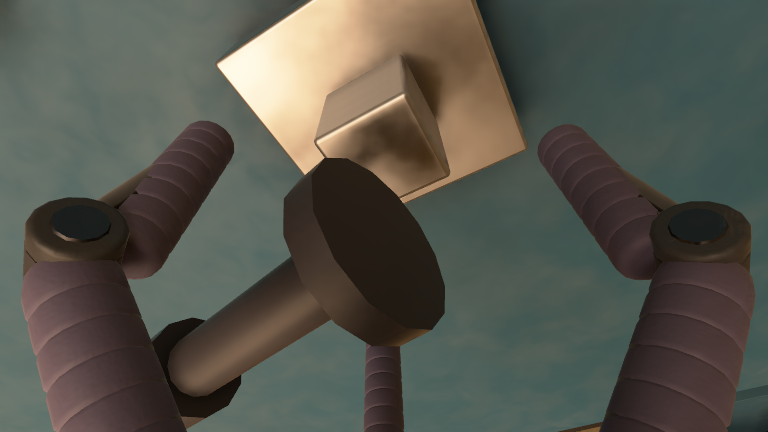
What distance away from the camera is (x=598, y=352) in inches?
13.11

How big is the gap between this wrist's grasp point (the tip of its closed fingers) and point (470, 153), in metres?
0.07

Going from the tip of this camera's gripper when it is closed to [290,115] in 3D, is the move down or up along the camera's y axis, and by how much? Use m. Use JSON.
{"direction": "up", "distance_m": 0.045}

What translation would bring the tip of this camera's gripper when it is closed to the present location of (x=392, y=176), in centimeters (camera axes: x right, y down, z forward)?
(0.3, -1.5, 0.8)

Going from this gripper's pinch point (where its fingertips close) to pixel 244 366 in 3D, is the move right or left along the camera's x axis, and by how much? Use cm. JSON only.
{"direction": "left", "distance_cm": 4.4}

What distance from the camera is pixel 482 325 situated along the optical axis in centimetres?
30.8

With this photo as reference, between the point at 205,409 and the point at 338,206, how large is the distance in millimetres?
94

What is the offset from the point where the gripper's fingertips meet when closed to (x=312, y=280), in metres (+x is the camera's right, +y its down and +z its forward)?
(-0.016, 0.012, -0.048)

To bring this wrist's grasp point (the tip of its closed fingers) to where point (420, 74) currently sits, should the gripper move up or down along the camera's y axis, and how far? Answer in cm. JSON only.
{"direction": "up", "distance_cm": 5.9}

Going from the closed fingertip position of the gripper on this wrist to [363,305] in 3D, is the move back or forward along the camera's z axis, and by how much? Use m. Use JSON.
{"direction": "back", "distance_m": 0.050}

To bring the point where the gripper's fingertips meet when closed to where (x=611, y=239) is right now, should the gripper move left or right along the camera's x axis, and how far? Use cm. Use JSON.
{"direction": "right", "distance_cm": 4.5}

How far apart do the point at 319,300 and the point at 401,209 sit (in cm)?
4.7

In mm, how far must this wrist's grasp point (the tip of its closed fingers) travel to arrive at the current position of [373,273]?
44

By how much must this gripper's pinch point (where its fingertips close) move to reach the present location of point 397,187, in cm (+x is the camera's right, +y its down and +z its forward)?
(0.4, -1.2, 1.1)

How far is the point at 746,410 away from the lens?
1.30 meters

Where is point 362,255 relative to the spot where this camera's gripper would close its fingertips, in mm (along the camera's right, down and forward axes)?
(-5, 8, -42)

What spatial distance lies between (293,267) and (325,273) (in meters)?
0.03

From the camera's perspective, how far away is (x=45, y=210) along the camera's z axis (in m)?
0.06

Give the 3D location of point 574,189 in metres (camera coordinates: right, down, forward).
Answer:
(0.045, -0.006, 0.092)

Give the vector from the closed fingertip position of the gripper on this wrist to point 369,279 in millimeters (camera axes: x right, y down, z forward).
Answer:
(-4, 13, -45)
